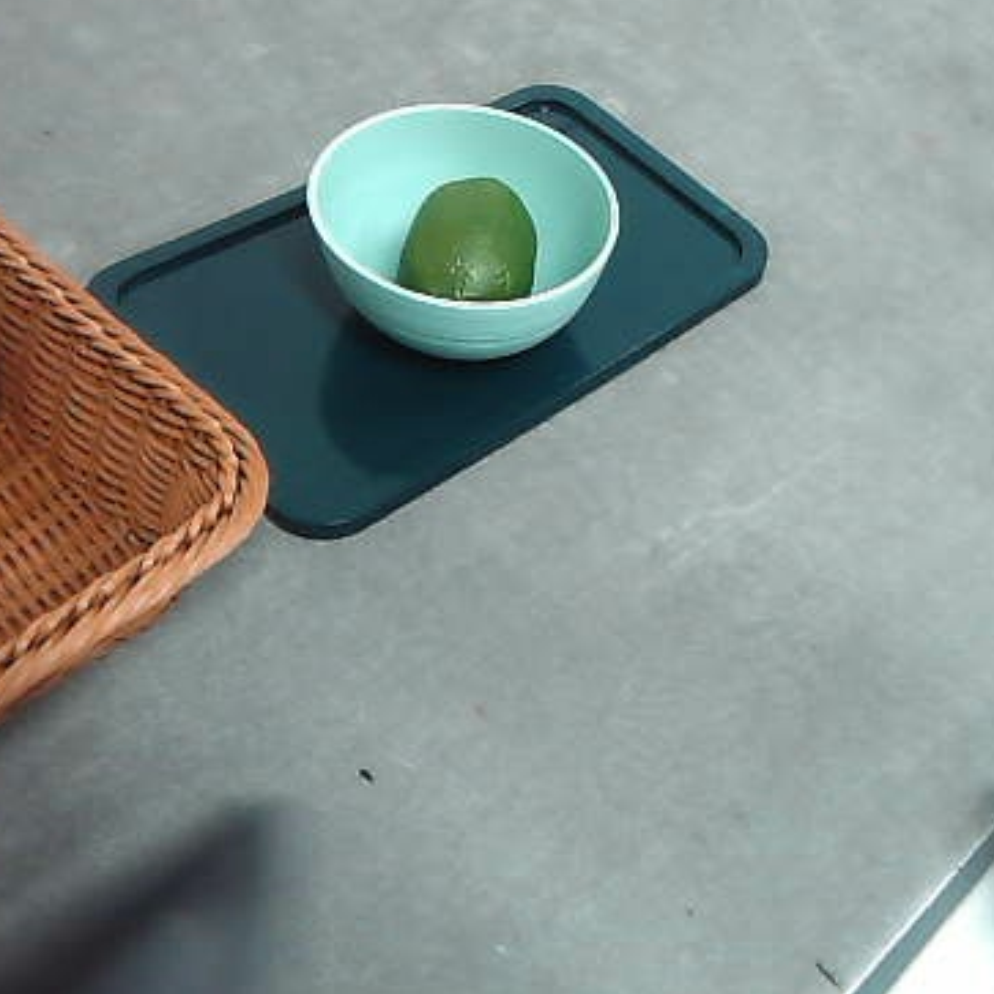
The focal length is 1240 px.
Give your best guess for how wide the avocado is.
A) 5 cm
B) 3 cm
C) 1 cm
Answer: A)
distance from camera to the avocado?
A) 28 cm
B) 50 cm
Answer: B)
